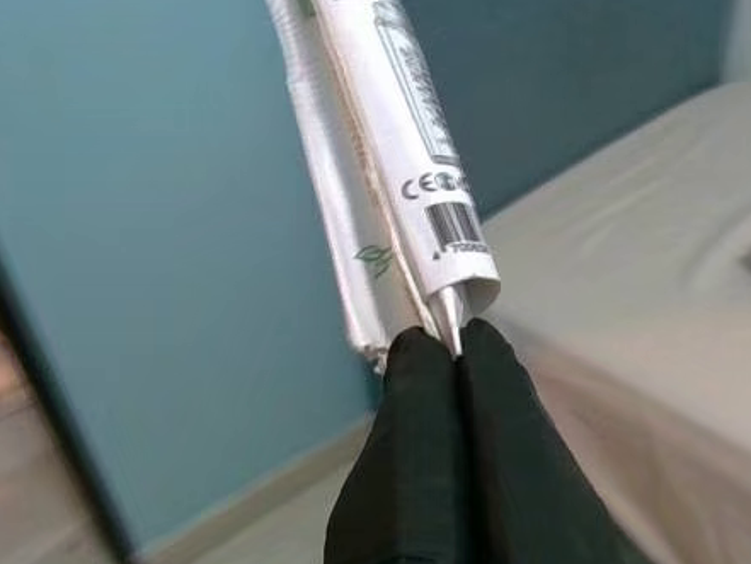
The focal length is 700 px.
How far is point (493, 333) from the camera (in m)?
0.104
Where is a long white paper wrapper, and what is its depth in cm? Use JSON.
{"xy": [404, 149], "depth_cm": 12.3}
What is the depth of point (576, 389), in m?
0.761
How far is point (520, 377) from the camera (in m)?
0.090
